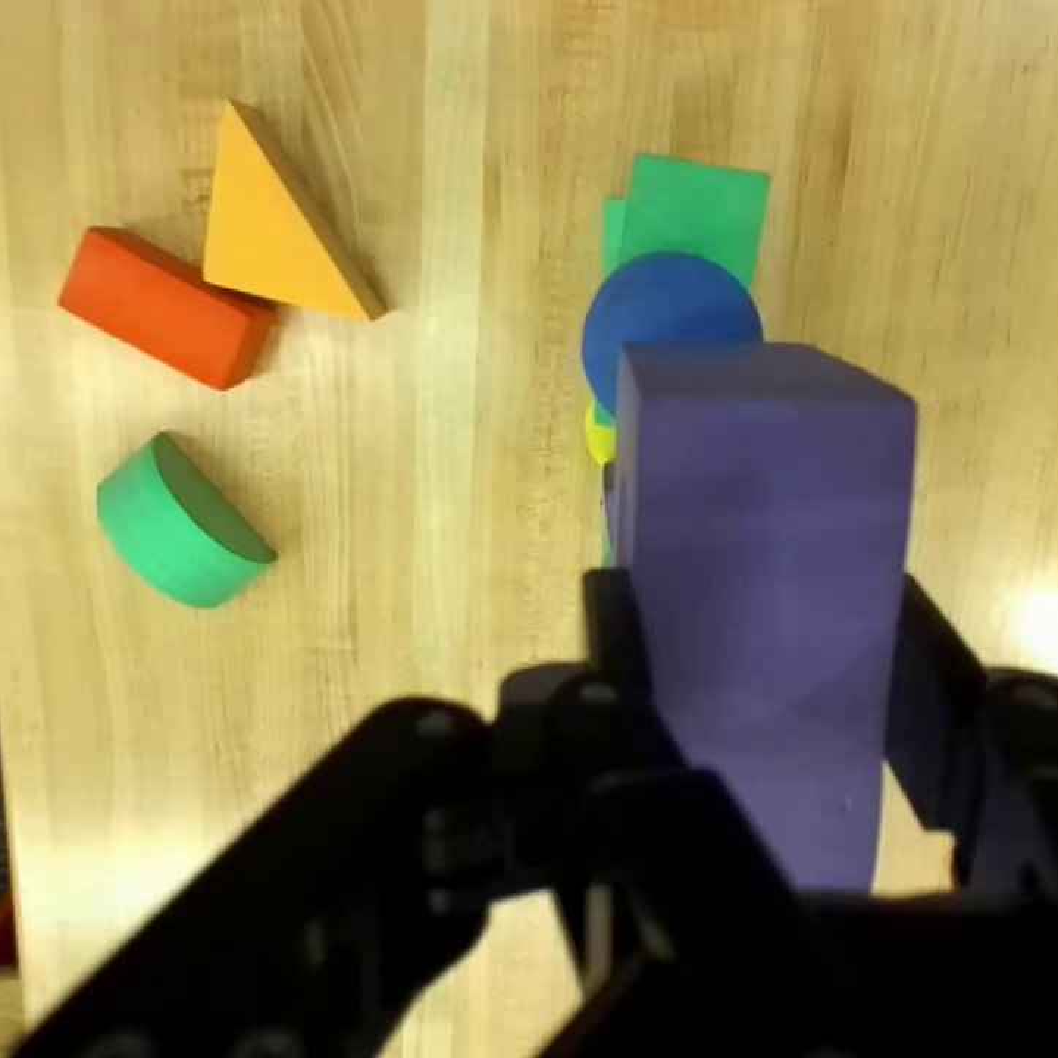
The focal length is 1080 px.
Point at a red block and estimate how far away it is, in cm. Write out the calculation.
Pixel: (134, 291)
Edges: (144, 350), (187, 263)
Size in the image = √((187 - 144)² + (350 - 263)²) = 97 px
Real size ≈ 4.1 cm
Distance from the camera = focal length · real size / size in the image = 1080 · 4.1 / 97 = 45.6 cm
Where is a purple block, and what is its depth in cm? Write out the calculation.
Pixel: (769, 438)
Edges: (639, 606), (896, 623)
Size in the image = √((896 - 639)² + (623 - 606)²) = 258 px
Real size ≈ 3.7 cm
Distance from the camera = focal length · real size / size in the image = 1080 · 3.7 / 258 = 15.5 cm
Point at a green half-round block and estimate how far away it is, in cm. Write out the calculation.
Pixel: (181, 534)
Edges: (118, 468), (233, 594)
Size in the image = √((233 - 118)² + (594 - 468)²) = 171 px
Real size ≈ 7.6 cm
Distance from the camera = focal length · real size / size in the image = 1080 · 7.6 / 171 = 48.0 cm
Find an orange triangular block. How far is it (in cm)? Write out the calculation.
Pixel: (278, 259)
Edges: (203, 273), (313, 203)
Size in the image = √((313 - 203)² + (273 - 203)²) = 130 px
Real size ≈ 5.4 cm
Distance from the camera = focal length · real size / size in the image = 1080 · 5.4 / 130 = 44.9 cm
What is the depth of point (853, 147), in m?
0.471
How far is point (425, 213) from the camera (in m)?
0.476
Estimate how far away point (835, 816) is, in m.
0.162
